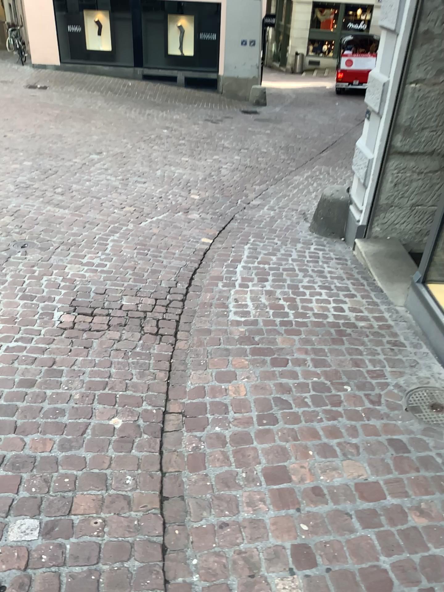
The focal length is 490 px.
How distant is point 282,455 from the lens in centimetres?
196

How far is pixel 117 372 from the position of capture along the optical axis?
7.99ft

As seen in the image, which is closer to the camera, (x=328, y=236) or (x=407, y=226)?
(x=407, y=226)

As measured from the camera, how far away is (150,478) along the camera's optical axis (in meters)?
1.84

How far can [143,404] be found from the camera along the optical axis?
2.23 m

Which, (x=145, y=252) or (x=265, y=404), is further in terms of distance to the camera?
(x=145, y=252)

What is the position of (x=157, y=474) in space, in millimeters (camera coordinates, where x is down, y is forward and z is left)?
(702, 1868, 243)

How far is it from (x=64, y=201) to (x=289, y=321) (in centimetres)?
285

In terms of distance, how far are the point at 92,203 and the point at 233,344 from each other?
2713mm

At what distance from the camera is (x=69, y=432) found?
202 cm

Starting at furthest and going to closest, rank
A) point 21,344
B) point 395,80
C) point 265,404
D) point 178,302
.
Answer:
point 395,80, point 178,302, point 21,344, point 265,404

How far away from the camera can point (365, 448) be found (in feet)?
6.57

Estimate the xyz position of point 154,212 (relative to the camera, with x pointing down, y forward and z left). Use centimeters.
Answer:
(-75, 477, 64)

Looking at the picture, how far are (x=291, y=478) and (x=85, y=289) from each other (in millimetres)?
1936

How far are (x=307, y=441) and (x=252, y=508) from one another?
16.6 inches

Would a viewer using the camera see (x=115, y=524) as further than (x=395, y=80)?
No

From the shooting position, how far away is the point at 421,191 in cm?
396

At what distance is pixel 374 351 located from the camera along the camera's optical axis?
2682 mm

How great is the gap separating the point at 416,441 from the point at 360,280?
169cm

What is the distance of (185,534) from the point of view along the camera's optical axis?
1.64 m

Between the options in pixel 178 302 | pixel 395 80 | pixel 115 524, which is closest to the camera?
pixel 115 524

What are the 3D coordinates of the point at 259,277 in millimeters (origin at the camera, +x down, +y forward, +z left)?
(-88, 3580, -277)

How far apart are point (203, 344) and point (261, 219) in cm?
242
